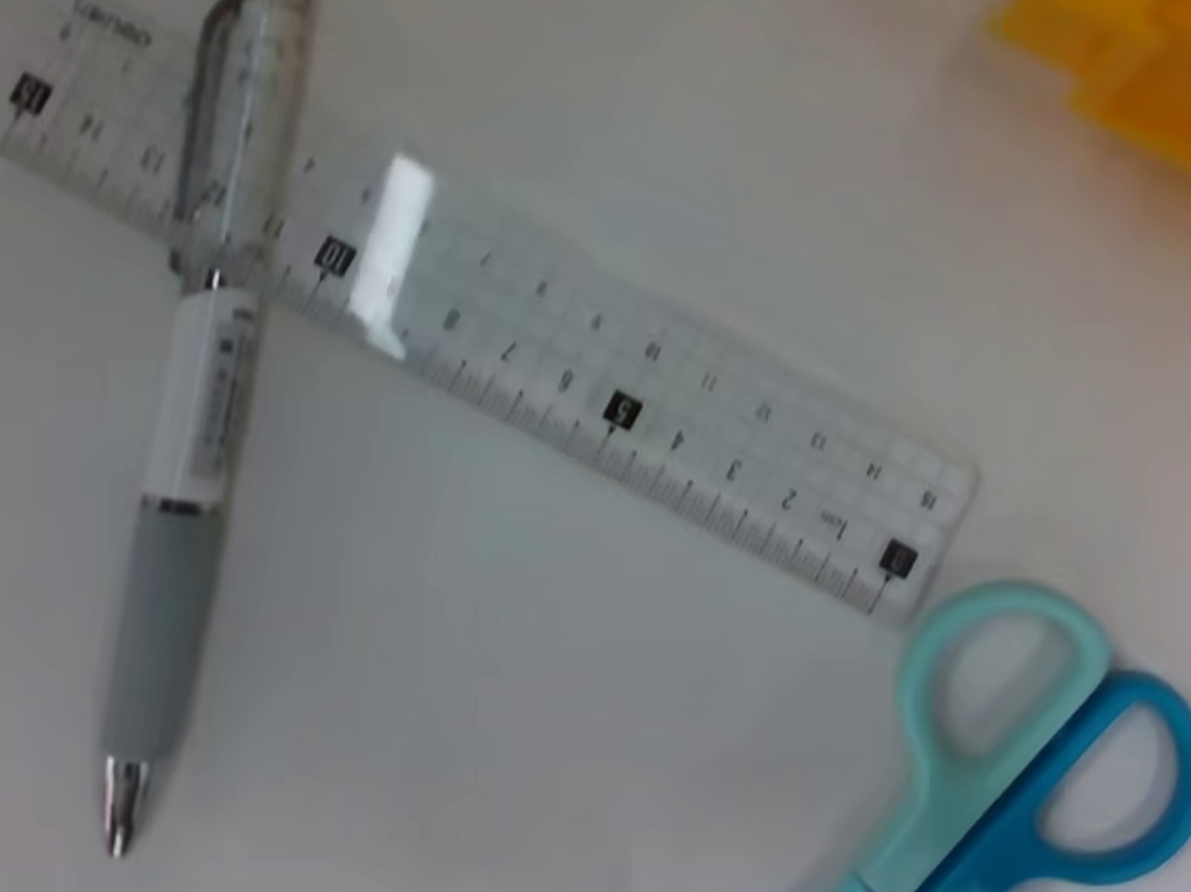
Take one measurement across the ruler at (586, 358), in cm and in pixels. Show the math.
Physical span ~ 16.7 cm
Endpoints: (11, 58), (946, 546)
Apparent span = sqrt((946 - 11)**2 + (546 - 58)**2) = 1055 px
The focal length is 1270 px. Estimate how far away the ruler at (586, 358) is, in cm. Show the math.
Distance = focal length * physical span / apparent span = 1270 * 16.7 / 1055 = 20.1 cm
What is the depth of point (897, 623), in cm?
20.2
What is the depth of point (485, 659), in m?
0.202
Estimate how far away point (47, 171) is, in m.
0.203
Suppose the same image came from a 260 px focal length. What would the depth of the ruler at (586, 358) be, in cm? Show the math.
Distance = focal length * physical span / apparent span = 260 * 16.7 / 1055 = 4.1 cm
